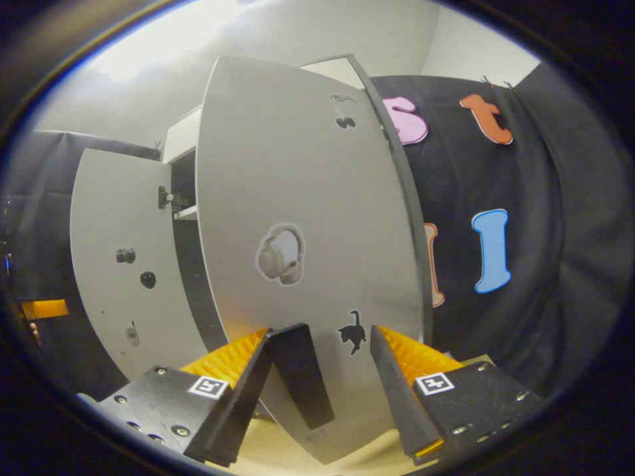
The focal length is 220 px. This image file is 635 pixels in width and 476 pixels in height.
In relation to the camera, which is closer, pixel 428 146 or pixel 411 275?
pixel 411 275

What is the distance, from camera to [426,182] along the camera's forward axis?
0.534m

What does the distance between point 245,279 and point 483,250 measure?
2.151ft

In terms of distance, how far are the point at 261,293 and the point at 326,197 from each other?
4.30 inches

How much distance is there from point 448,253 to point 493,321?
1.172ft

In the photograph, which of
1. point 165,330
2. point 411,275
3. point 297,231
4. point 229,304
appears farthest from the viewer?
point 165,330

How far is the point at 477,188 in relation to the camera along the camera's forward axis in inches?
19.16

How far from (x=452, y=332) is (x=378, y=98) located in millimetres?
765

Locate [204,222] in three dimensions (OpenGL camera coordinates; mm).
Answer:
(-73, 12, -124)

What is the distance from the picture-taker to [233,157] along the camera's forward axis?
0.139 meters

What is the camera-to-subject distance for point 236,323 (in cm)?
12.6

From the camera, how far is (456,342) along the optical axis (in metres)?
0.537

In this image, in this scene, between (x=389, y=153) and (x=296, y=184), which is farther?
(x=389, y=153)

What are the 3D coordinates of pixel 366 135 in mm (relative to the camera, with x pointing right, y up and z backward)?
(63, 150, -241)

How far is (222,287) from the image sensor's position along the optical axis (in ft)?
0.411

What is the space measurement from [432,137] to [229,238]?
2.159 ft

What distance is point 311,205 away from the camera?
178mm

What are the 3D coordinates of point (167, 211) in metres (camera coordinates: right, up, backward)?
(-0.345, 0.072, -0.398)

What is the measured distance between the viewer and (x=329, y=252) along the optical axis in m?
0.184

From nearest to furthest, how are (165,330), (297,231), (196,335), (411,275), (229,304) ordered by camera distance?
(229,304)
(297,231)
(411,275)
(165,330)
(196,335)

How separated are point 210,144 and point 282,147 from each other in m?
0.062

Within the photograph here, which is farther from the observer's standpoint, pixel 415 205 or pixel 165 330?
pixel 165 330

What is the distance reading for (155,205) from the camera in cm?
36.5
